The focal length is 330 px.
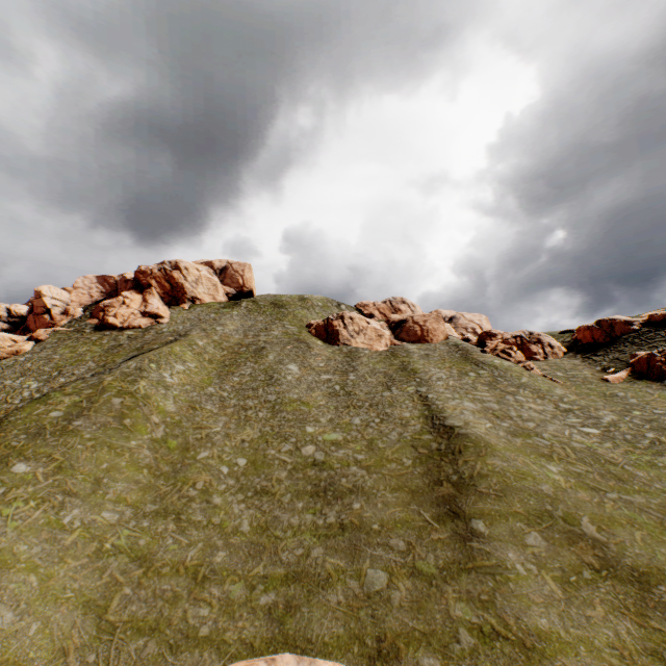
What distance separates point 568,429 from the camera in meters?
29.5

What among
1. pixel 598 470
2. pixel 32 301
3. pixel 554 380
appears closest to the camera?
pixel 598 470

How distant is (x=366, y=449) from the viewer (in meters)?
28.4

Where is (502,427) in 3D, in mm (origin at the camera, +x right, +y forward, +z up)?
(14687, 28922, -8179)

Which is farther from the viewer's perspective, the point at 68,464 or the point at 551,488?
the point at 68,464

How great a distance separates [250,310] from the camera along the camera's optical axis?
2817 inches

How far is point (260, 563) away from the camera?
1880cm

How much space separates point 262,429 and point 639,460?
30580 millimetres

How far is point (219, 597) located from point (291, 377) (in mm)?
27363

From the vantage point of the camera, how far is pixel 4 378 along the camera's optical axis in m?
45.8

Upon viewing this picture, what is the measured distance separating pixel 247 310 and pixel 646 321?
68265 mm

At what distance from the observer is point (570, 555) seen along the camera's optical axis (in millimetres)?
16828

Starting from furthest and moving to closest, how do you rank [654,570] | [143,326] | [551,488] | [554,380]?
[143,326]
[554,380]
[551,488]
[654,570]

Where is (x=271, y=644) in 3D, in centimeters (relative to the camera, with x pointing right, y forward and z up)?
(-271, 1457, -1364)

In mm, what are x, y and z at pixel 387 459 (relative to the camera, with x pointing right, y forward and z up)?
(4373, 26656, -10121)

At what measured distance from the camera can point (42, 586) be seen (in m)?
15.9

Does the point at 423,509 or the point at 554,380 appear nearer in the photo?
the point at 423,509

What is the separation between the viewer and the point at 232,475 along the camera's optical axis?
26.4 meters

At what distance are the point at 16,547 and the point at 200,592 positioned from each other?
32.4 feet

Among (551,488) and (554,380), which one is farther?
(554,380)

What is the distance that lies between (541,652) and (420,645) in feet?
14.8

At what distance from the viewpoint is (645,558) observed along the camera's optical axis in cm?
1631

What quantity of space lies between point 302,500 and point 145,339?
47.0 meters
